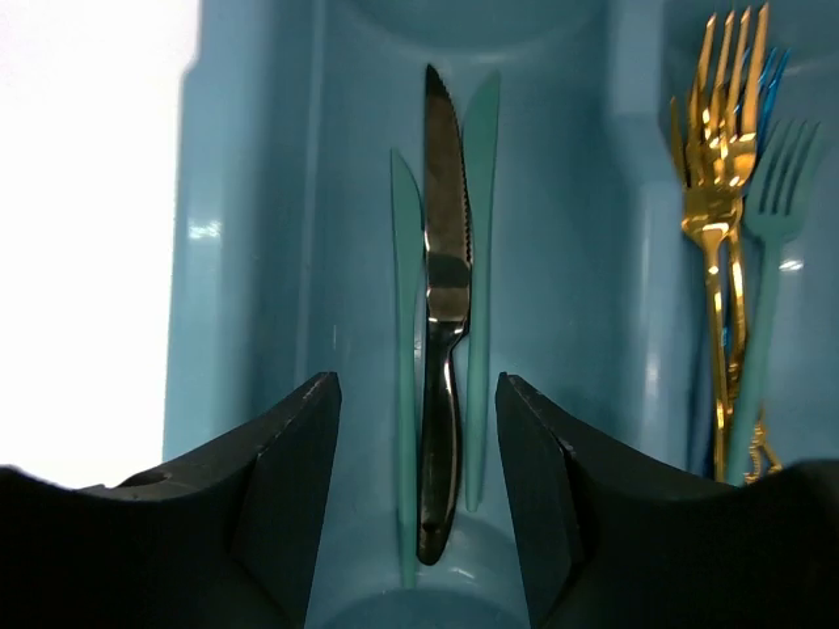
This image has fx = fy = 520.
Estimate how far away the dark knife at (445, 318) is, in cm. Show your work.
Real span ≈ 19.3 cm
Opposite edges: (441, 552), (449, 97)
Apparent span = sqrt((449 - 441)^2 + (552 - 97)^2) = 455 px
Depth = focal length * real span / apparent span = 520 * 19.3 / 455 = 22.1 cm
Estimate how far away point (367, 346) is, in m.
0.213
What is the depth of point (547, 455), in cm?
8.9
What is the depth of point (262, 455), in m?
0.086
